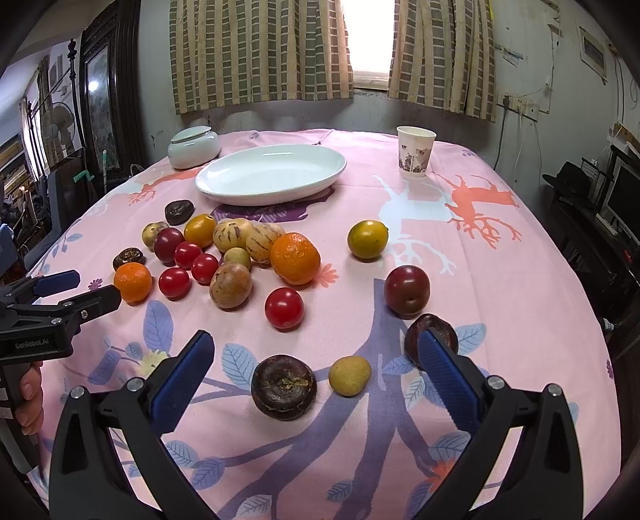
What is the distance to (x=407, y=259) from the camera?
24.3 centimetres

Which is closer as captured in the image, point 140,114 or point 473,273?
point 473,273

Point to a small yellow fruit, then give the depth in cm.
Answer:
(349,375), 13.9 cm

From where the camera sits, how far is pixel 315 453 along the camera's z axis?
0.379 feet

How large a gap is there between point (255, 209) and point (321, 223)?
10.2 cm

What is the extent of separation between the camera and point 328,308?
204 mm

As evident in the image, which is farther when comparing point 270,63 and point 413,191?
point 270,63

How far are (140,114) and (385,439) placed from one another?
184.1 cm

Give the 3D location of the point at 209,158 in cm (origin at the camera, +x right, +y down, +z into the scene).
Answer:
(-26.2, -25.1, 52.3)

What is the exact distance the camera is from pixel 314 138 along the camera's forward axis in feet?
1.907

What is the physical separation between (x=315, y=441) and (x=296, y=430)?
1.4cm

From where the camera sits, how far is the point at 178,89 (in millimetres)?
903

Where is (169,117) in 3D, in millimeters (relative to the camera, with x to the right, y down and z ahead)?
(-884, -861, 1096)

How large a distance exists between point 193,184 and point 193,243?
0.242m

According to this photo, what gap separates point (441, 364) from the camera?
0.083 meters

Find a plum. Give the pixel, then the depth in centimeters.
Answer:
[407,289], 17.8 centimeters

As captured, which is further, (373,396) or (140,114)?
(140,114)

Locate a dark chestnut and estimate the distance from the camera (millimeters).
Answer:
(284,387), 134 millimeters

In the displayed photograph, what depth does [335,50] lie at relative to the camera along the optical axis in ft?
2.379

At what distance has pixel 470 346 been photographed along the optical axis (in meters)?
0.161
